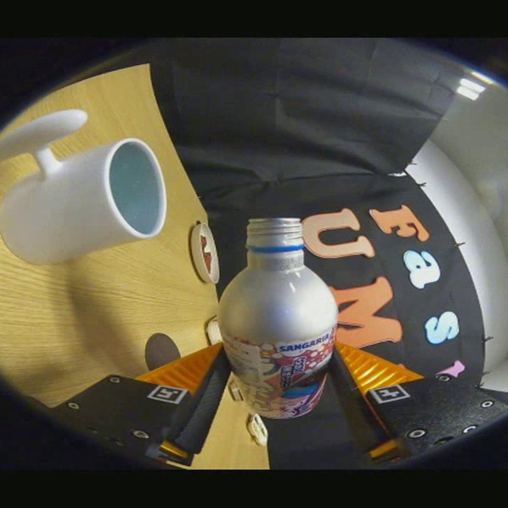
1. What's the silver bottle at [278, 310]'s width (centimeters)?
Close to 5.8 centimeters.
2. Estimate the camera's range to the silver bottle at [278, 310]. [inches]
Maybe 3.9 inches.
